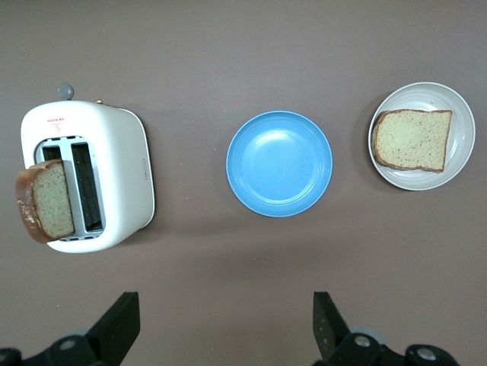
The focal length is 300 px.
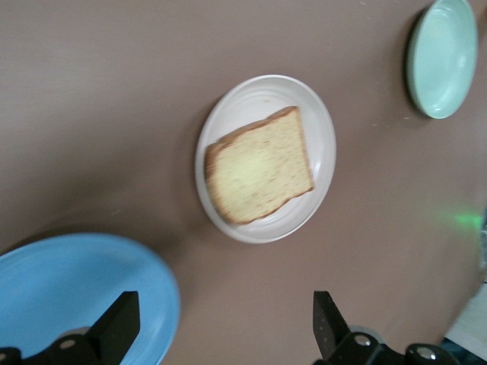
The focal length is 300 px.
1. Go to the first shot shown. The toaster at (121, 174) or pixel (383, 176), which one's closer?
It's the toaster at (121, 174).
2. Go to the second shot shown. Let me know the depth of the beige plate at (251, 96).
I'd say 34.2 centimeters.
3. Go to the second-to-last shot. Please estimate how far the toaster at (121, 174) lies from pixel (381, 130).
Just about 45.9 centimeters.
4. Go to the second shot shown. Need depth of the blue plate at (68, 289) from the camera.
Looks like 27.6 centimeters.
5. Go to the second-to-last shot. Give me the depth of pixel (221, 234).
It's 59.5 centimeters away.
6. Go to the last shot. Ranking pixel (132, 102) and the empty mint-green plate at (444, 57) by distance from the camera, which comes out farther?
The empty mint-green plate at (444, 57) is further away.
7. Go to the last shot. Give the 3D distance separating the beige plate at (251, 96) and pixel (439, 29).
Roughly 40.5 centimeters.
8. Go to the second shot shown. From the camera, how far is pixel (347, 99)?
43.3 centimeters or so.
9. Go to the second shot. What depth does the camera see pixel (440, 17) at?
Roughly 49.7 centimeters from the viewpoint.
